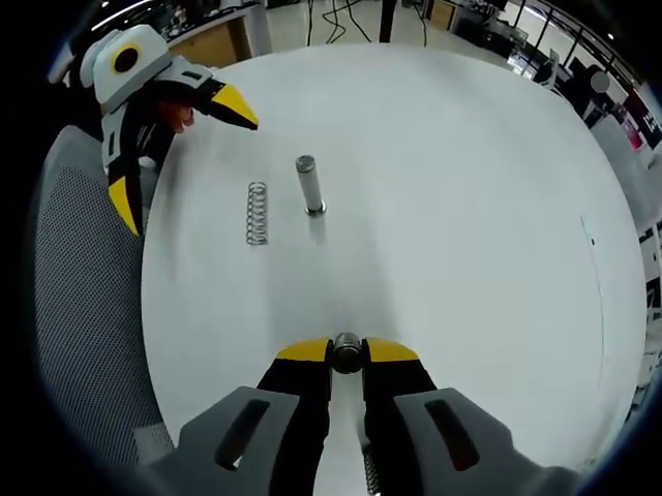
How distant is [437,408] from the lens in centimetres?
4.7

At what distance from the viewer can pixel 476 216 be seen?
0.563 ft

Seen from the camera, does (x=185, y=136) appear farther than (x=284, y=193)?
Yes

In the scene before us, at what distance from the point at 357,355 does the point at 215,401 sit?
12.9cm

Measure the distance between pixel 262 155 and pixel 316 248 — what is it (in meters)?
0.115

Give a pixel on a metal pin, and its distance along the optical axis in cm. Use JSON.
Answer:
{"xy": [347, 352], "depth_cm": 11.0}

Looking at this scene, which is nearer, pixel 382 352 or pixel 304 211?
pixel 382 352

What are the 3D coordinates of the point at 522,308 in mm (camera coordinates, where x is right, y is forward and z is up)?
(168, 141, -59)

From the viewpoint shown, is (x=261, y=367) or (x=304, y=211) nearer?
(x=261, y=367)

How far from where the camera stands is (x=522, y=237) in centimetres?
16.4

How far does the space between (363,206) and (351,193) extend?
0.61 inches

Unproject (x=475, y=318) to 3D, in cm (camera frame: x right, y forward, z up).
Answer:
(10.8, 14.2, -5.9)

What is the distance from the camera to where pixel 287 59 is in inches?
11.19

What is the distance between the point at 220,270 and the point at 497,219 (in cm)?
25.2

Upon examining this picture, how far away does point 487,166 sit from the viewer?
7.58 inches

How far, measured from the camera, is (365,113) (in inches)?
8.56

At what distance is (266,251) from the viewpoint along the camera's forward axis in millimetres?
164

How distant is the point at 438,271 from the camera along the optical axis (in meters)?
0.156
